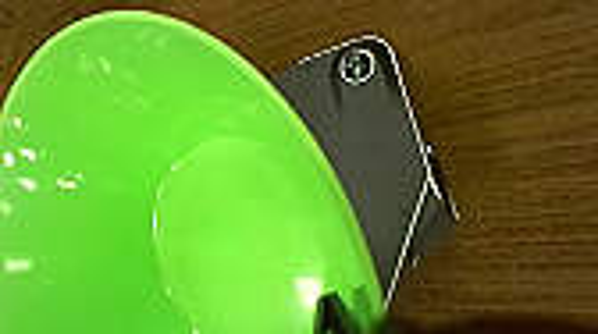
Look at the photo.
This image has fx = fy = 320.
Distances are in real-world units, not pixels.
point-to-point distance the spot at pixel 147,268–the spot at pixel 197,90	0.10 meters.
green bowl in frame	Yes.
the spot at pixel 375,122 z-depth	0.47 meters.
